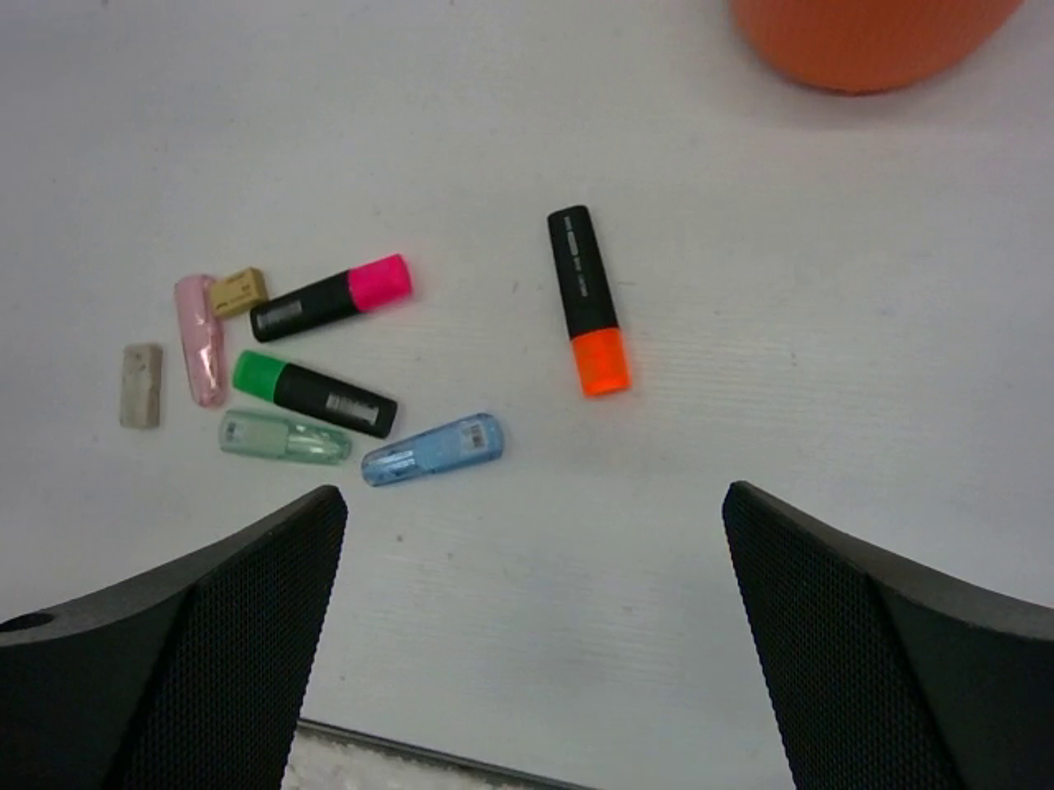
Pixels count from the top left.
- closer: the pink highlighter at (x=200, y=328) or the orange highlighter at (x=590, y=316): The orange highlighter.
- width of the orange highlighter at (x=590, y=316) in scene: 2.5 cm.
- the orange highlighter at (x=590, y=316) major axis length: 10.4 cm.
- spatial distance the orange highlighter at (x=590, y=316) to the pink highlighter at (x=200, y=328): 24.8 cm.
